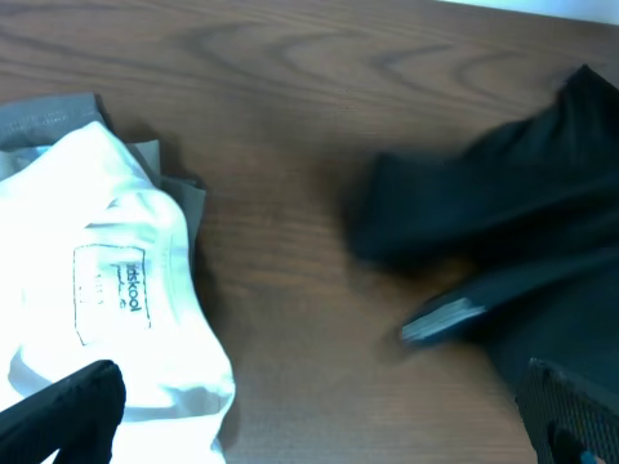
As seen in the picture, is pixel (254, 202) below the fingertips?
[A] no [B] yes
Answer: A
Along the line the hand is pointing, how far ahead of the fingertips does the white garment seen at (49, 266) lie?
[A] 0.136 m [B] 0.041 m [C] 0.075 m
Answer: A
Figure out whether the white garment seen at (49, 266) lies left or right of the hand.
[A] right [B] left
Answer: B
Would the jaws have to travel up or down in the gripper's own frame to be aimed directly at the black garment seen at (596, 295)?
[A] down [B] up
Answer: A
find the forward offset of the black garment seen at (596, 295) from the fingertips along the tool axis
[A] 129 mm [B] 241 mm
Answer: B
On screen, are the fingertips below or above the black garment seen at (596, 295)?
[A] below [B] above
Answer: A
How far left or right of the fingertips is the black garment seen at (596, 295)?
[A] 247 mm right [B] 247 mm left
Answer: A
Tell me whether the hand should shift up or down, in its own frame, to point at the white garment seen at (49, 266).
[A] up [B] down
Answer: B
